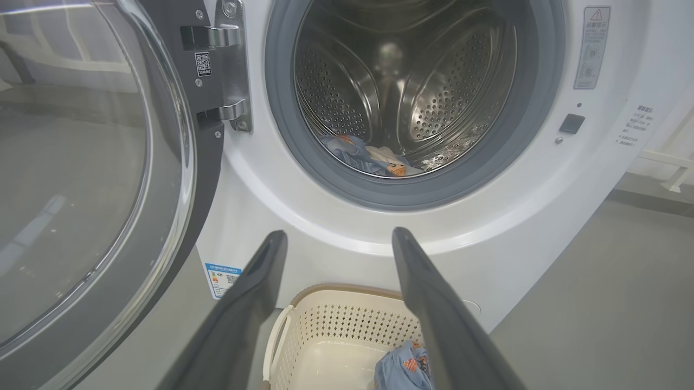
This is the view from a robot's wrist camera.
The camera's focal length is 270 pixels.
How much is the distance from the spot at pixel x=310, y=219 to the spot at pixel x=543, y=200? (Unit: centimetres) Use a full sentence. The 3D distance between the spot at pixel x=310, y=219 and the spot at pixel x=543, y=200 comes to 32.2 centimeters.
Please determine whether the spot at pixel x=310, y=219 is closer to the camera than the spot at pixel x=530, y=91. no
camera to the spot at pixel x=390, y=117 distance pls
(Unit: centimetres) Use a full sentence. Seen from the camera, the spot at pixel x=390, y=117 lies at a depth of 62.1 centimeters.
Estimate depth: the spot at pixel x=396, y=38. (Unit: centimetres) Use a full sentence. The distance between the lens and the spot at pixel x=396, y=38 is 53.3 centimeters.
